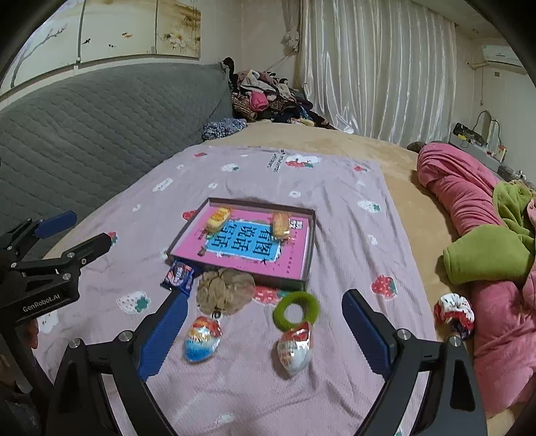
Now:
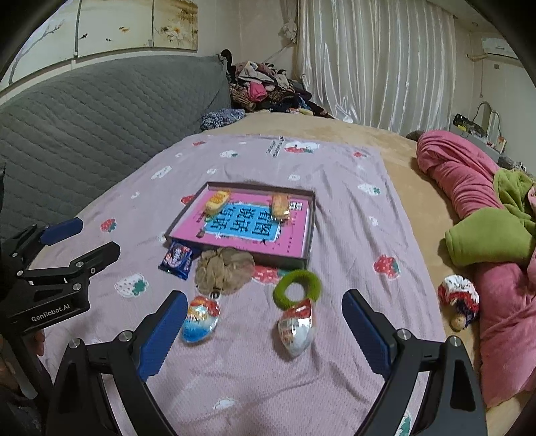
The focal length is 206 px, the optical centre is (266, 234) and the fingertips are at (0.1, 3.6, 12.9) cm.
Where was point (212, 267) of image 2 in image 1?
[214, 288]
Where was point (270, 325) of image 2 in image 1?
[269, 346]
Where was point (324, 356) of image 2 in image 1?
[320, 375]
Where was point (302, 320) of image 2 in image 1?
[300, 342]
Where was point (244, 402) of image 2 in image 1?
[245, 417]
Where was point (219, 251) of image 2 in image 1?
[221, 272]
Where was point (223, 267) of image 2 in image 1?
[224, 288]
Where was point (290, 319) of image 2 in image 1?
[289, 342]
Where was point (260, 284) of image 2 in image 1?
[260, 305]
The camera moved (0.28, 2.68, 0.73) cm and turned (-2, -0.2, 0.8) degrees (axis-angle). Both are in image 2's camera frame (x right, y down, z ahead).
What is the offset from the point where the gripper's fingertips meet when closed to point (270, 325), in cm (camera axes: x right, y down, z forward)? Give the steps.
Same point in image 1: (269, 346)
Lens distortion: too large to triangulate
Depth: about 28.5 cm
Right of the camera: about 0.6 cm
Down from the camera: about 13.5 cm
From the fingertips = (right, down, depth) - fingertips = (0.6, 13.5, 28.5) - (0.1, 3.6, 12.9) = (0.5, 9.9, 15.6) cm
Is that point where the fingertips would close? no
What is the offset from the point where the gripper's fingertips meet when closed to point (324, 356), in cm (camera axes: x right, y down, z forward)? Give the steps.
Same point in image 1: (320, 375)
Lens distortion: too large to triangulate
Depth: about 24.1 cm
Right of the camera: about 8.0 cm
Down from the camera: about 16.8 cm
From the fingertips = (right, down, depth) - fingertips = (8.0, 16.8, 24.1) - (0.1, 3.6, 12.9) = (7.9, 13.2, 11.2) cm
Is that point where the fingertips would close? no
